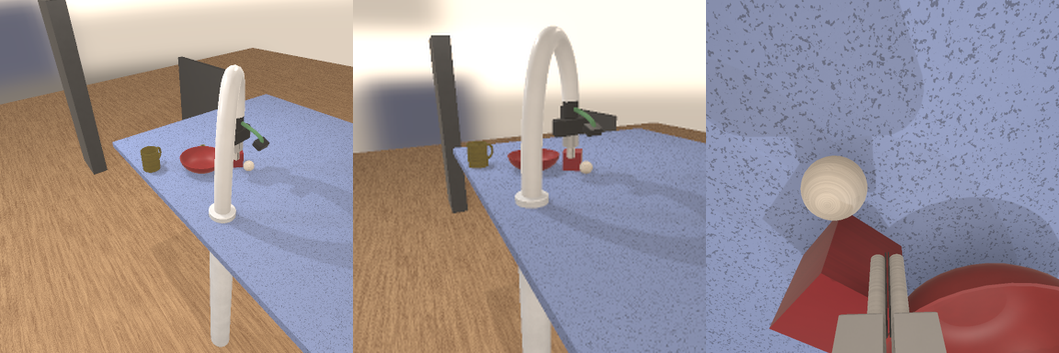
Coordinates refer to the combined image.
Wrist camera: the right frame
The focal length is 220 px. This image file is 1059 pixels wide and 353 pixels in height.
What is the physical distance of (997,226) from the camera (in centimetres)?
18.2

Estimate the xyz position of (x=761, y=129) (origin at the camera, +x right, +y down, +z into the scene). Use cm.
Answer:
(-8.3, -3.3, 15.1)

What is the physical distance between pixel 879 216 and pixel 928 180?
50mm

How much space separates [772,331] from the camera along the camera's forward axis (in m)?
0.248

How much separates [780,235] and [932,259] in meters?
0.138

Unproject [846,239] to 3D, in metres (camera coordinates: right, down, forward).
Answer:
(-0.025, 0.044, 0.154)

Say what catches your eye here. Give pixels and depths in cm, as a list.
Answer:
- cube [831,282]: 12.2 cm
- bowl [1010,311]: 22.2 cm
- ball [833,187]: 12.3 cm

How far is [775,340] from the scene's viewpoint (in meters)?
0.256

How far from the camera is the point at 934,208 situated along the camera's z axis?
17.5 cm

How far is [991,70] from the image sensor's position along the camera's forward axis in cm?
13.2

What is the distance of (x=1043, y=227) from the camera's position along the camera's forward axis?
182 millimetres

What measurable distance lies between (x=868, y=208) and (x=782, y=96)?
0.332ft

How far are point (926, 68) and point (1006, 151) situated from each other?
0.082 metres

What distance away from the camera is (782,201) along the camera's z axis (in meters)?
0.175

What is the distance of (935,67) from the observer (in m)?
0.132
